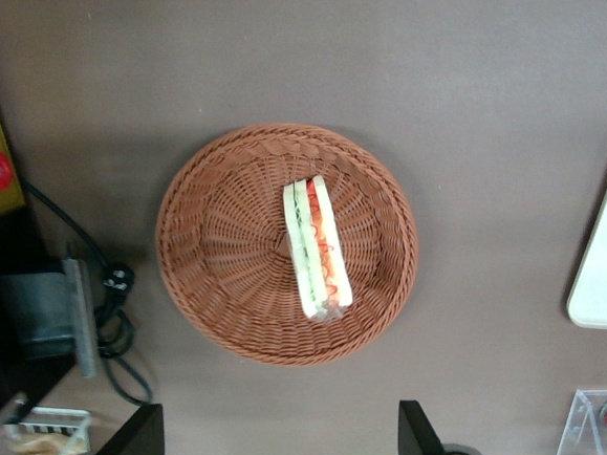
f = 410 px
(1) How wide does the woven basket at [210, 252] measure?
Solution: 28.6 cm
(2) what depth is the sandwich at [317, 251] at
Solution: 41.0 cm
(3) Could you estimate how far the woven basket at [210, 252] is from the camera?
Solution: 49.5 cm
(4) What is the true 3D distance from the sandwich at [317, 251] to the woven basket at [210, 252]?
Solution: 15.9 cm
